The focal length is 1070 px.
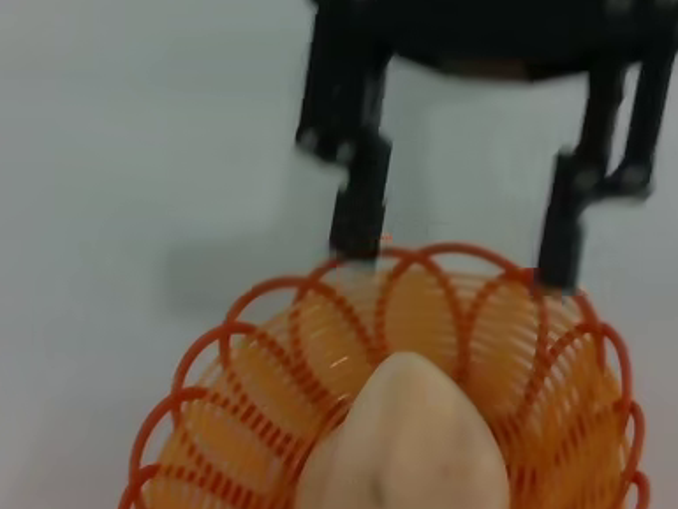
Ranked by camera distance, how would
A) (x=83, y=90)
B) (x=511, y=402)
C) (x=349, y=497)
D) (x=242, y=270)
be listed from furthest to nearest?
(x=83, y=90), (x=242, y=270), (x=511, y=402), (x=349, y=497)

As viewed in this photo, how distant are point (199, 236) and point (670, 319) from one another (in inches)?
7.40

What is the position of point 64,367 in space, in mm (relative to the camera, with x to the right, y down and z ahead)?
(-101, 42, 393)

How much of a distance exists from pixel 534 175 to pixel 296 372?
0.189 m

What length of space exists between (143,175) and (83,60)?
12.3cm

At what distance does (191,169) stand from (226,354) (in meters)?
0.187

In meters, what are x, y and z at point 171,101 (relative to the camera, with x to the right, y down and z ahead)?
(-0.085, -0.078, 0.540)

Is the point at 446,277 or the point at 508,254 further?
the point at 508,254

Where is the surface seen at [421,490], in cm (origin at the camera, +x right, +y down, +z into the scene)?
(2.1, 6.0, 28.0)

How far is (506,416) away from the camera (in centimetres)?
34.0

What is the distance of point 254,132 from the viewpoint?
1.690 feet

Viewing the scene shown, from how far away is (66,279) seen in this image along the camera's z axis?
1.416 ft

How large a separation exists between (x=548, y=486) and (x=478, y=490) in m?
0.037

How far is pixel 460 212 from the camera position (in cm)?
46.0

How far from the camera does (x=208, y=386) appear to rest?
0.313 meters

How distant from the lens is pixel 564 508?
0.994 ft

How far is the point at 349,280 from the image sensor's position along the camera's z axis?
0.352 meters

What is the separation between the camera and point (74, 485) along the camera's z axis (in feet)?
1.148

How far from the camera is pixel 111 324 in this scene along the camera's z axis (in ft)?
1.346

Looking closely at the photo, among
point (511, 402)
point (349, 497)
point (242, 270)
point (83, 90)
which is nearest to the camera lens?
point (349, 497)

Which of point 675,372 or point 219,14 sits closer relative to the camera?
point 675,372

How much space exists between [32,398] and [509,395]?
167mm

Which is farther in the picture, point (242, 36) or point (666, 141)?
point (242, 36)
